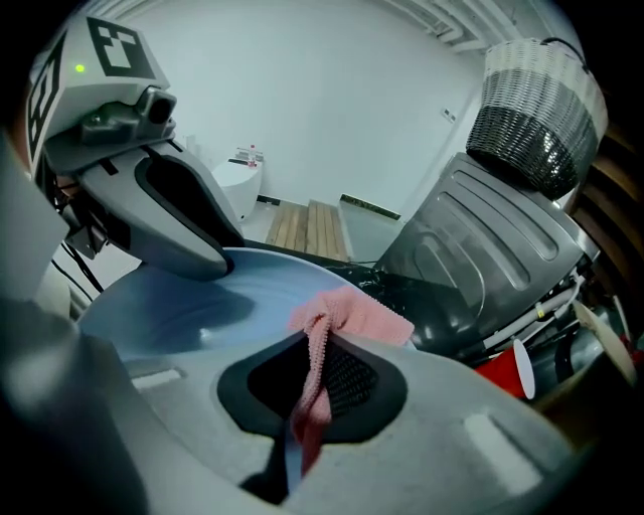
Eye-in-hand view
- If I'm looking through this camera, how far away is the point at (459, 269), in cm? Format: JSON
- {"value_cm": 35.4}
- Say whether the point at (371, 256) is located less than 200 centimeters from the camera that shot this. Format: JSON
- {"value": true}
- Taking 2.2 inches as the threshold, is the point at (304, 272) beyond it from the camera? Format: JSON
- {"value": true}
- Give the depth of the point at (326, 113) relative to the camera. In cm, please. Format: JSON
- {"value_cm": 115.2}
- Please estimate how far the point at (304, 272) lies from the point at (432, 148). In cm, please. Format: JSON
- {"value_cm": 220.7}
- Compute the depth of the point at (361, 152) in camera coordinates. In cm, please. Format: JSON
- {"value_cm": 143.3}
